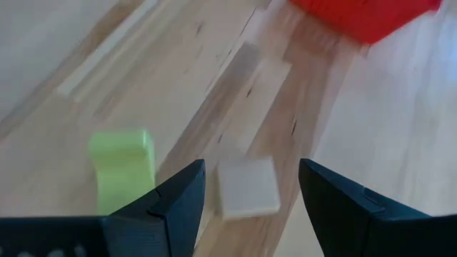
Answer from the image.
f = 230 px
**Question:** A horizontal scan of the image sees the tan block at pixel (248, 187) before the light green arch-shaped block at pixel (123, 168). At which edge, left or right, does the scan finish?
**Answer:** left

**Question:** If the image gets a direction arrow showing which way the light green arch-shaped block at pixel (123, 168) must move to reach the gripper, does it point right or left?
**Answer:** right

